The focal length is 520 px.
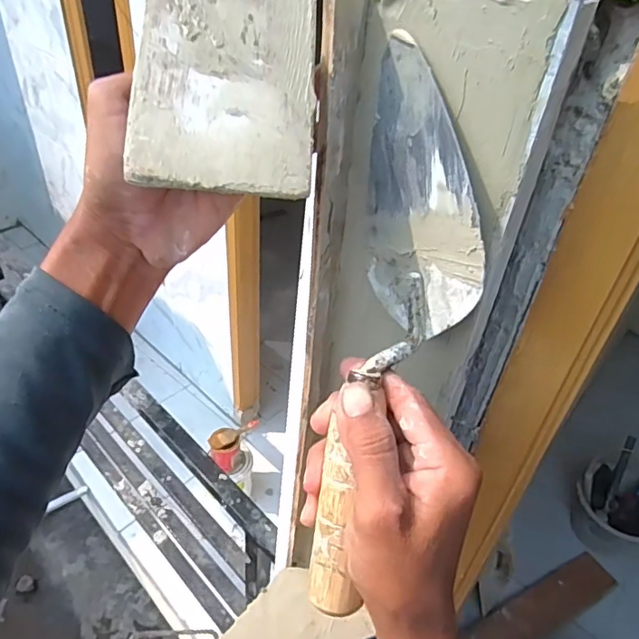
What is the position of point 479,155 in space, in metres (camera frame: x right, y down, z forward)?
(0.081, -0.084, 0.266)

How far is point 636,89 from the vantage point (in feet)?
0.846

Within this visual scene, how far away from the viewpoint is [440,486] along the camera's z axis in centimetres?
25.8

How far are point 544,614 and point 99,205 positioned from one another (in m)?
1.688

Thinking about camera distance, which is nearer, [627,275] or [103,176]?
[103,176]

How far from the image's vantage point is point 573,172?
294 millimetres

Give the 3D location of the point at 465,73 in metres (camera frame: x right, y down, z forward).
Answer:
(0.071, -0.120, 0.255)

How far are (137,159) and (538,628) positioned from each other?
1670 millimetres

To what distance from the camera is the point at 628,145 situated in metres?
0.271

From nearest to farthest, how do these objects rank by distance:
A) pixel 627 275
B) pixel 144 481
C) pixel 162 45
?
1. pixel 162 45
2. pixel 627 275
3. pixel 144 481

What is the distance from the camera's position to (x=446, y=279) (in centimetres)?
28.7

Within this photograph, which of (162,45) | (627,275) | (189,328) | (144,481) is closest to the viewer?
(162,45)

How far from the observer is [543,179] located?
30.6cm

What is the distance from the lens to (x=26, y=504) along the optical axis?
0.276 m

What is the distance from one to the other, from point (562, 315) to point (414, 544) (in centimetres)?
17.7

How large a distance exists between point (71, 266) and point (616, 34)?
30.4cm

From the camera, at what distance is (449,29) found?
0.824 ft

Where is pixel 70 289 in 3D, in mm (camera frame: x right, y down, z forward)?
(-128, -16, 269)

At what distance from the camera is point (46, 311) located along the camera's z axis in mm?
262

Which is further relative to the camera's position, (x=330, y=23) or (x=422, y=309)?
(x=422, y=309)

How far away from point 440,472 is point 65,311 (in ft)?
0.676

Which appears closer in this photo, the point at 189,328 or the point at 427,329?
the point at 427,329

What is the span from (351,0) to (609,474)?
1976mm
